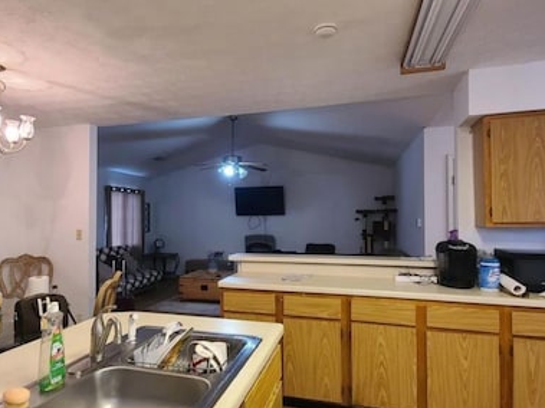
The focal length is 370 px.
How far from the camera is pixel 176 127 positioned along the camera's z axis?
5581mm

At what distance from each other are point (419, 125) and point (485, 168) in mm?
2053

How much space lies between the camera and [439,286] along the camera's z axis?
2.64 metres

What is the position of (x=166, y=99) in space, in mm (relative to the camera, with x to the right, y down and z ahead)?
(-908, -873, 3042)

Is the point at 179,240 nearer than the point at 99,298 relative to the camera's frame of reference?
No

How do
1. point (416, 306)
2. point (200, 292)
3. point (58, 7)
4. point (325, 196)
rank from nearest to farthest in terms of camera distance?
1. point (58, 7)
2. point (416, 306)
3. point (200, 292)
4. point (325, 196)

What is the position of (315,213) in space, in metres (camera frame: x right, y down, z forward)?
(0.87, 0.21, 8.16)

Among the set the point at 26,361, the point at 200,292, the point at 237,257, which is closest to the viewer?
the point at 26,361

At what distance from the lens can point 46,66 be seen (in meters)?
2.25

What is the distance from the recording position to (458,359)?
2372 mm

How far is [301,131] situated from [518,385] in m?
4.90

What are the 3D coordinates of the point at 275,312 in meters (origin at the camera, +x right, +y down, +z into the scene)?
(0.00, 0.78, 2.65)

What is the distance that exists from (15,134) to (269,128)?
15.8 feet

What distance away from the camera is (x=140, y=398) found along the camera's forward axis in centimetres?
112

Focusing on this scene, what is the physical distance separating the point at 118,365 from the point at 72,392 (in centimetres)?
17

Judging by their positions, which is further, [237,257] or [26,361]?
[237,257]

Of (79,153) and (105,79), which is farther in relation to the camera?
(79,153)

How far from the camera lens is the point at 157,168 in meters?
8.17

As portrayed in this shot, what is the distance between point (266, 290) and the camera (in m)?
2.67

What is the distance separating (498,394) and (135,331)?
7.05ft

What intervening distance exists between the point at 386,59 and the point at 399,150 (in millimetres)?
3983

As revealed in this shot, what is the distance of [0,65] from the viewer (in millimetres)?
2181

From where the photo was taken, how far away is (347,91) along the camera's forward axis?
302 cm
